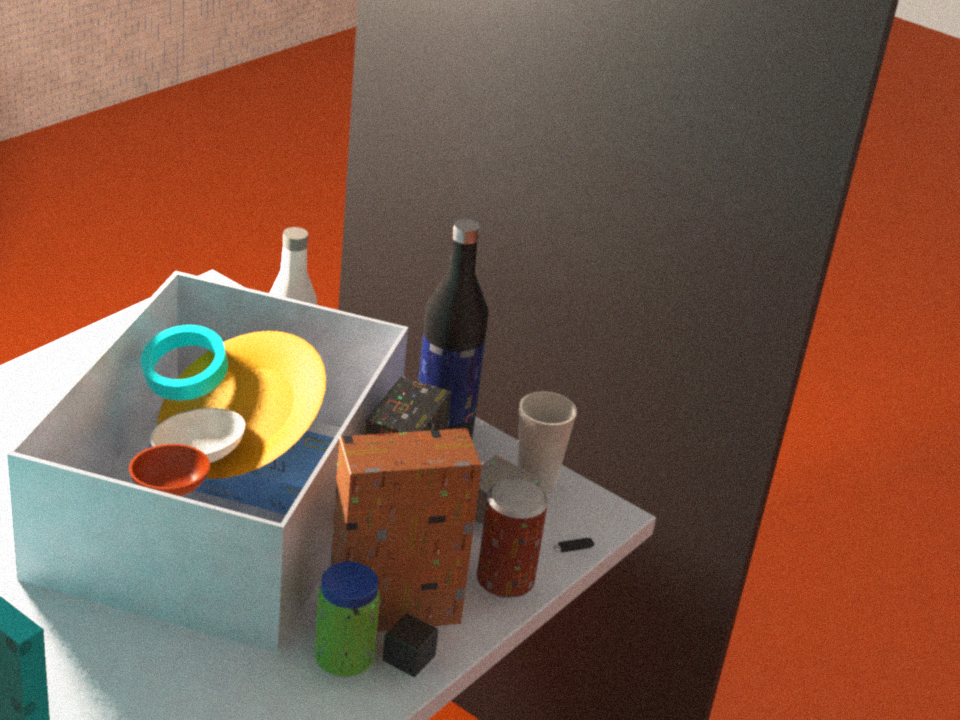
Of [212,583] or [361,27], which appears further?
[361,27]

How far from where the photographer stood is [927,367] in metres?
3.877

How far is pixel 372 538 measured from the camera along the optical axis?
5.177ft

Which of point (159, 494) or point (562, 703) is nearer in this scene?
point (159, 494)

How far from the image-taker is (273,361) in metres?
1.796

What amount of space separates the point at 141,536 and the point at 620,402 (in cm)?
86.1

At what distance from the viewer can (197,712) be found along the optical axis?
1.535 meters

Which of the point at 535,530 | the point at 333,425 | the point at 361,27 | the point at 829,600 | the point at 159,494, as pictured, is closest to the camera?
the point at 159,494

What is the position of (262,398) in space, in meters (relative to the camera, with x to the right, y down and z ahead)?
(-0.248, 0.044, 1.769)

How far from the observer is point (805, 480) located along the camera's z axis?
3.427 metres

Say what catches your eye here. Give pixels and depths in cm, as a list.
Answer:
- jar (347, 619): 154.4 cm

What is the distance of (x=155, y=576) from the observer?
1.604 m

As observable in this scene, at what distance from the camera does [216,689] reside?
1563 mm

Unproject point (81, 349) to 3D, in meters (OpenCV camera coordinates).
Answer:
(-0.523, -0.014, 2.036)

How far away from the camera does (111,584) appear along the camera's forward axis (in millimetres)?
1628

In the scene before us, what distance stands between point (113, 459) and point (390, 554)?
426 millimetres

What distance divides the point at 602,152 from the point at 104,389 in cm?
74.2

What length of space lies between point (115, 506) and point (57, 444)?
0.149m
